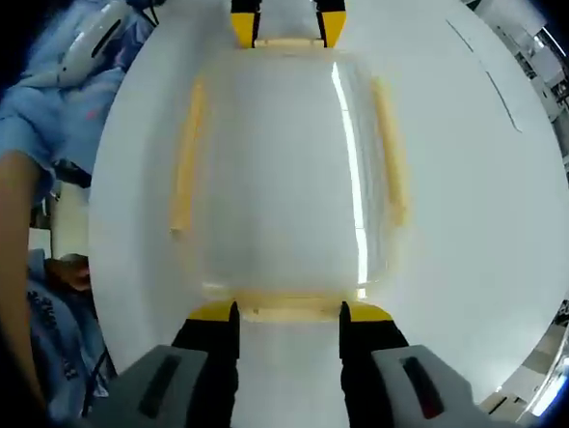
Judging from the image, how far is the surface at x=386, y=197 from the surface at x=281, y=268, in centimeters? 8.4 cm
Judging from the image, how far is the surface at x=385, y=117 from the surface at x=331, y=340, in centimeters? 16.9 cm
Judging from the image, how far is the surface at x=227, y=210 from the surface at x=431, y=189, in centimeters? 15.0 cm
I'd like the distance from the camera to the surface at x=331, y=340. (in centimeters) 11.5 cm
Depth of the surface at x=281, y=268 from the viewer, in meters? 0.122 m
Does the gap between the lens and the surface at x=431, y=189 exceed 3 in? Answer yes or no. Yes
